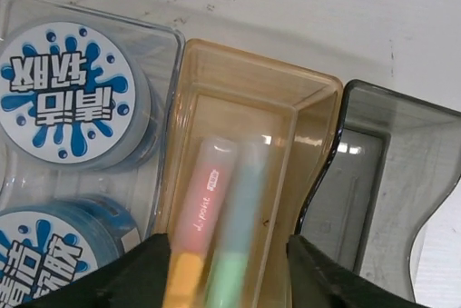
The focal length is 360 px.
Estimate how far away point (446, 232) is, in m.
0.265
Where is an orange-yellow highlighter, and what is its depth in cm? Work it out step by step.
Pixel: (218, 153)
Edges: (177, 222), (212, 233)
Span in the image = √((212 − 177)² + (233 − 222)²) = 37 px
Physical span ≈ 2.3 cm
Distance = focal length × physical span ÷ span in the image = 360 × 2.3 ÷ 37 = 22.4 cm
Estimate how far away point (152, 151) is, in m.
0.203
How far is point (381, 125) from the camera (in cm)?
23.9
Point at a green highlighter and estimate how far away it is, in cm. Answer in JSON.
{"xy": [230, 261], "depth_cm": 22.1}
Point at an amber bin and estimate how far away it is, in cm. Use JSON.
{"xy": [234, 94], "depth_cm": 22.5}
